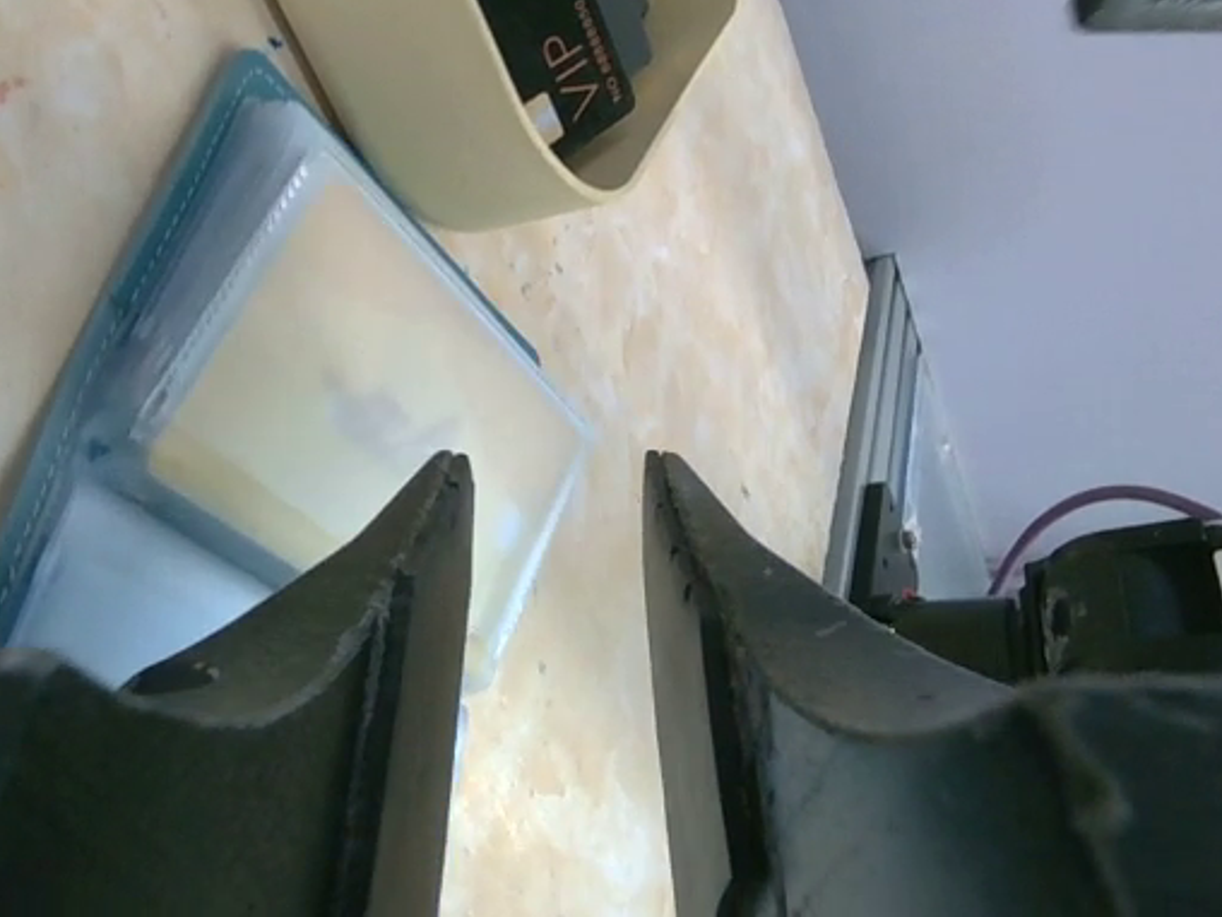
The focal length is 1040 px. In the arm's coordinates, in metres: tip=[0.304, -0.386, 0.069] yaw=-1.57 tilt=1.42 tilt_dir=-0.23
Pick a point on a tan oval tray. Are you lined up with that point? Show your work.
Tan oval tray: at (381, 27)
Where the gripper would land, going straight down: (275, 527)
Gap right in the picture ≈ -0.014 m (measured parallel to the ground, though from here the point appears right of the landing spot)
Gap up in the picture ≈ 0.084 m
Picture right, in the arm's axes = (cos(yaw), sin(yaw)) = (cos(-1.57), sin(-1.57)) = (0.001, -1.000)
Picture up, in the arm's axes = (-sin(yaw), cos(yaw)) = (1.000, 0.001)
Move = gap right * picture right + gap up * picture up = -0.014 * (0.001, -1.000) + 0.084 * (1.000, 0.001) = (0.084, 0.014) m
Goal = tip + move = (0.304, -0.386) + (0.084, 0.014) = (0.388, -0.372) m
Distance to move = sqrt(0.084^2 + 0.014^2) = 0.085 m
Lined up (within 0.02 m)? 0.085 >= 0.02, so no
